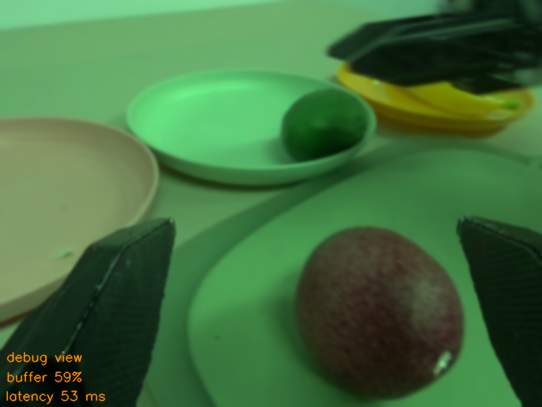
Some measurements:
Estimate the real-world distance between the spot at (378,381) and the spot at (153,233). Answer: That's roughly 3.4 in.
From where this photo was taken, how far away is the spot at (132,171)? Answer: It's about 10.3 in away.
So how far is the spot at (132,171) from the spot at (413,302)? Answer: Best guess: 7.6 in.
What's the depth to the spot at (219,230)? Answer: Maybe 9.3 in.
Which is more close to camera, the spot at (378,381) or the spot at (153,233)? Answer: Going with the spot at (153,233).
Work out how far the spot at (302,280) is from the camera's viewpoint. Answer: Approximately 6.0 in.
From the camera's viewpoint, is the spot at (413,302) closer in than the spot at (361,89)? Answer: Yes.
